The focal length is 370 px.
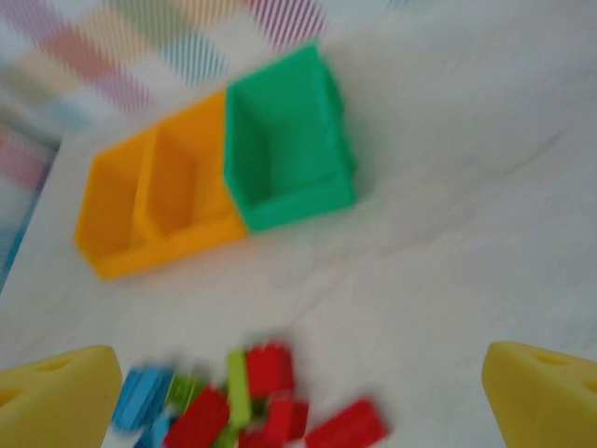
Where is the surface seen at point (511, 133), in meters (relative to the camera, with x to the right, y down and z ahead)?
(0.196, -0.083, 0.328)

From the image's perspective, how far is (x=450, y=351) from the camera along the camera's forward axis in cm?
28.5

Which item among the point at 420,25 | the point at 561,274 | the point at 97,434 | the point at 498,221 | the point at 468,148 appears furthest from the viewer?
the point at 420,25

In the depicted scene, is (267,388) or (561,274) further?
(267,388)

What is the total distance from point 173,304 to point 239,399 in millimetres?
171

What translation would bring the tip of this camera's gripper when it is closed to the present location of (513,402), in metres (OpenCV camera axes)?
(0.048, 0.005, -0.011)

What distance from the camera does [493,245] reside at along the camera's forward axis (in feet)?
0.98

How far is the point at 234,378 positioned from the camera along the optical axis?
1.084 feet

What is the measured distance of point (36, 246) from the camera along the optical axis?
66.9 cm

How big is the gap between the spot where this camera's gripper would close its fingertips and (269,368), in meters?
0.24

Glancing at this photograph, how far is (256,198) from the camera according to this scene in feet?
1.37

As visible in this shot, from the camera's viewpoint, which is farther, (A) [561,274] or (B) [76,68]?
(B) [76,68]

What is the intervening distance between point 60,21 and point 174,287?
441 mm

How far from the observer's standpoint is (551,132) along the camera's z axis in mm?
312

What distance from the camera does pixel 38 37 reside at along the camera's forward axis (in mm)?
575

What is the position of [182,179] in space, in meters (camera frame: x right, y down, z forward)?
(-0.154, -0.063, 0.506)

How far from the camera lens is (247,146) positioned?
438 mm

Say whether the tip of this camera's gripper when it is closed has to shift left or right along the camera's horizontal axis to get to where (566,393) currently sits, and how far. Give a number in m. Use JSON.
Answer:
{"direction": "right", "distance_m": 0.048}

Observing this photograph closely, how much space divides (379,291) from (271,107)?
261mm

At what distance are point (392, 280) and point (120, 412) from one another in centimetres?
29.4

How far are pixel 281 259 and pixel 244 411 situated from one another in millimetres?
151

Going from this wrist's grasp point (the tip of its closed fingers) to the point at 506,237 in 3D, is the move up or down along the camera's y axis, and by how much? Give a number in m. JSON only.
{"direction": "up", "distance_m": 0.025}

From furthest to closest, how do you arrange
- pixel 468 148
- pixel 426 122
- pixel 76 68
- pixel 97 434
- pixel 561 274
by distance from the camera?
pixel 76 68 → pixel 426 122 → pixel 468 148 → pixel 561 274 → pixel 97 434

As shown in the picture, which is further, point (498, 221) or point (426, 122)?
point (426, 122)

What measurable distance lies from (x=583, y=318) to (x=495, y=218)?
0.308 feet

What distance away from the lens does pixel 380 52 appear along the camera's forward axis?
44.2 centimetres

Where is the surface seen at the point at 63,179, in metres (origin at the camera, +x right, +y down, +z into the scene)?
(-0.455, -0.090, 0.719)
